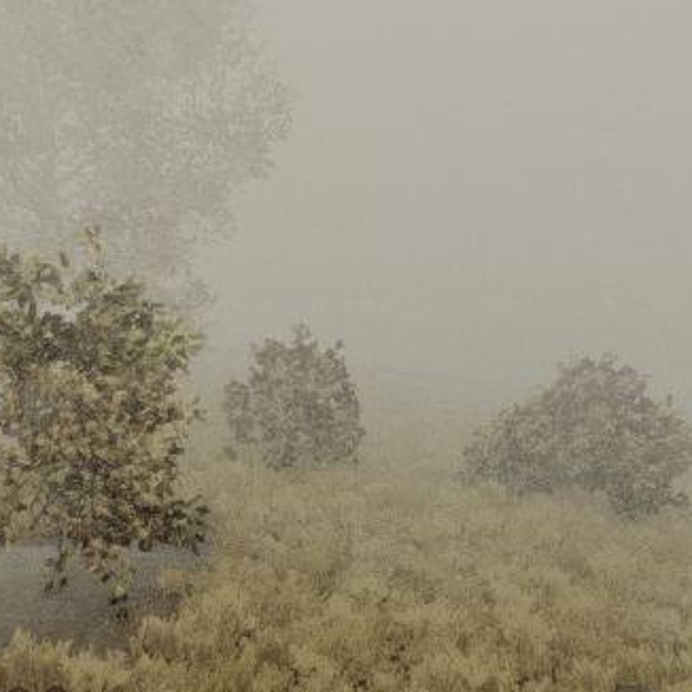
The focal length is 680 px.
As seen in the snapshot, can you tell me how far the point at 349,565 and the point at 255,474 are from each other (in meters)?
4.22

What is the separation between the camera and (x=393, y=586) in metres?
8.00

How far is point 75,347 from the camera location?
714 centimetres

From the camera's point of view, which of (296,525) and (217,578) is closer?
(217,578)

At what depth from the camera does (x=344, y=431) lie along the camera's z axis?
1374 centimetres

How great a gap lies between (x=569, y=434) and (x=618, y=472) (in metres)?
2.03

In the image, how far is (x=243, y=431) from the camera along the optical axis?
14.1 meters

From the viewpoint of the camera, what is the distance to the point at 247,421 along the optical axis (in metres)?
13.9

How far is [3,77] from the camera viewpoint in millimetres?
23824

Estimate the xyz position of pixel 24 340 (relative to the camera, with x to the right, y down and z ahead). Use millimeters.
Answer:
(-3133, -18, 6643)

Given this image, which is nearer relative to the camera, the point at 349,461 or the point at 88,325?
the point at 88,325

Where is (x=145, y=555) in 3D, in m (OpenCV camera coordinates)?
(-2.64, 2.79, 8.74)

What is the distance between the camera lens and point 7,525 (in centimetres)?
609

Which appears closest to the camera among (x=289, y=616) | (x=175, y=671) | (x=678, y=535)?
(x=175, y=671)

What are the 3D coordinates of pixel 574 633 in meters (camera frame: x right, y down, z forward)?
(2.49, 3.17, 7.17)

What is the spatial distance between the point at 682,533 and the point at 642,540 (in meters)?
1.40

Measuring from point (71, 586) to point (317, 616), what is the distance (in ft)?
9.61

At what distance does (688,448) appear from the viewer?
14266 millimetres

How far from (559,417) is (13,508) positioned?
13927 mm

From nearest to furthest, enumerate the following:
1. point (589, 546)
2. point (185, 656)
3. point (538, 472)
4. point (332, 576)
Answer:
point (185, 656), point (332, 576), point (589, 546), point (538, 472)

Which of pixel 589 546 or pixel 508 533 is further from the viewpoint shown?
pixel 589 546

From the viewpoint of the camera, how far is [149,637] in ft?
20.4

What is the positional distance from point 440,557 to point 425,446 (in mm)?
9380
